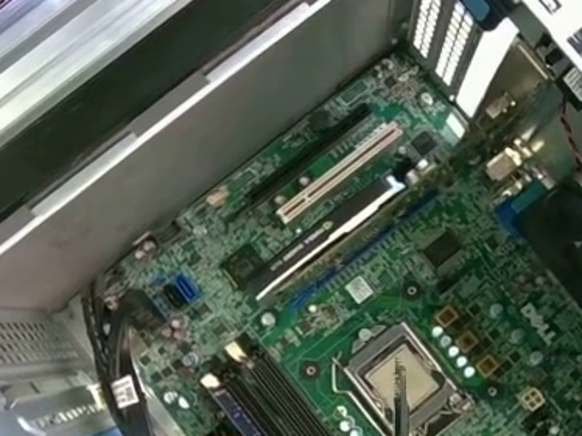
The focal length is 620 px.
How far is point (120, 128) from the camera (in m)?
0.211
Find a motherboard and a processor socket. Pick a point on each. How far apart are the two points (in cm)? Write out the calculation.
Motherboard: pixel (392, 276), depth ~ 36.0 cm
Processor socket: pixel (438, 404), depth ~ 35.0 cm
Difference in the image plane ~ 7.7 cm
Depth difference = 36.0 - 35.0 = 1.0 cm
Straight-line distance = sqrt(difference in the image plane**2 + depth difference**2) = sqrt(7.7**2 + 1.0**2) = 7.8 cm
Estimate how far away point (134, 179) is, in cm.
29.0
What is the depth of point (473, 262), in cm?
36.1
